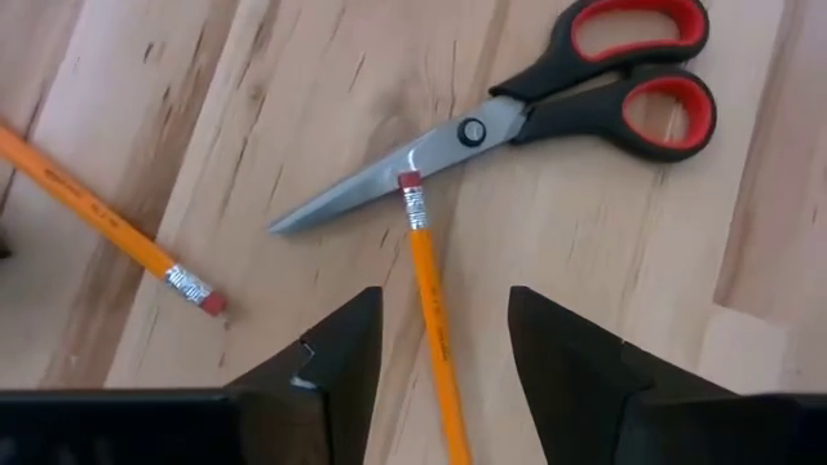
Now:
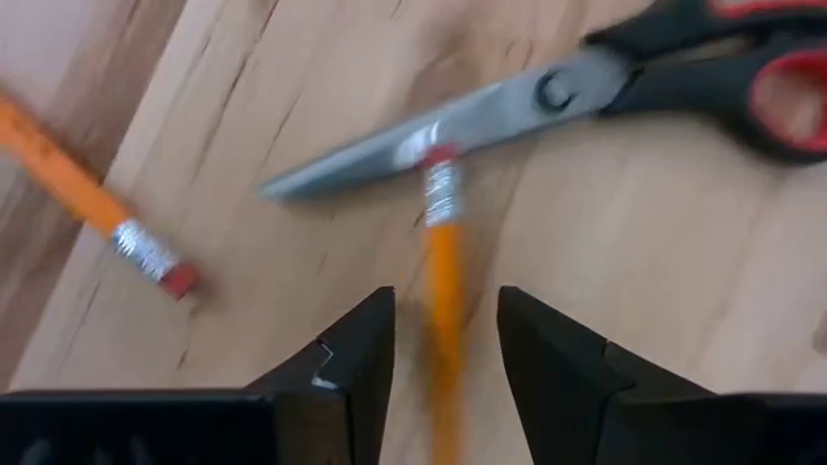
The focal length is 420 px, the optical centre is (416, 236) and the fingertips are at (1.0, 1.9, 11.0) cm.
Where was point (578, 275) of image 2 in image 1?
[513, 264]
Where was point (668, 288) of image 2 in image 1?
[587, 267]
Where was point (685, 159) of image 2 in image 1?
[583, 169]
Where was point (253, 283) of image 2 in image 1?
[268, 299]
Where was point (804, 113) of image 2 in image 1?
[674, 121]
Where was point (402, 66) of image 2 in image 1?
[360, 128]
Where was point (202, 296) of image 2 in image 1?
[232, 313]
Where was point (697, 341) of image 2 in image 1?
[616, 305]
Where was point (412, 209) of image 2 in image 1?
[380, 230]
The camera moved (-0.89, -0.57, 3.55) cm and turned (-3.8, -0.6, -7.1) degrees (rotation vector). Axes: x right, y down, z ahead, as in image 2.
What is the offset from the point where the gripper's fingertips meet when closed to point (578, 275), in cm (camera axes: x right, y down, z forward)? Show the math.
In image 1: (513, 264)
Lens distortion: small
Corrected for the turn = (513, 264) rotated by (3.8, 0.6, 7.1) degrees = (515, 248)
Disparity in x = 515 - 578 = -63 px
Pixels from centre = 515 - 416 = 99 px
Depth = (focal length * move right - pixels from centre * move ahead) / disparity = (420 * (-0.89) - 99 * 3.55) / (-63) = (-373.8 - 351.45) / (-63) = -725.25 / (-63) = 11.5 cm
Right of the camera = (x - centre x) * depth / focal length = (578 - 416) * 11.5 / 420 = 4.4 cm
Down from the camera = (y - centre y) * depth / focal length = (275 - 236) * 11.5 / 420 = 1.1 cm
From the fingertips = (right, down, depth) - fingertips = (4.4, 1.1, 11.5) - (1.0, 1.9, 11.0) = (3.4, -0.8, 0.5) cm
Is that point where the fingertips would close? maybe
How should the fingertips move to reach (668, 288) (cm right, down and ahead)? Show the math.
In image 1: (587, 267)
Lens distortion: small
Corrected for the turn = (587, 267) rotated by (3.8, 0.6, 7.1) degrees = (588, 260)
Disparity in x = 588 - 668 = -80 px
Pixels from centre = 588 - 416 = 172 px
Depth = (focal length * move right - pixels from centre * move ahead) / disparity = (420 * (-0.89) - 172 * 3.55) / (-80) = (-373.8 - 610.6) / (-80) = -984.4 / (-80) = 12.3 cm
Right of the camera = (x - centre x) * depth / focal length = (668 - 416) * 12.3 / 420 = 7.4 cm
Down from the camera = (y - centre y) * depth / focal length = (288 - 236) * 12.3 / 420 = 1.5 cm
From the fingertips = (right, down, depth) - fingertips = (7.4, 1.5, 12.3) - (1.0, 1.9, 11.0) = (6.4, -0.4, 1.3) cm
Is that point where the fingertips would close? no
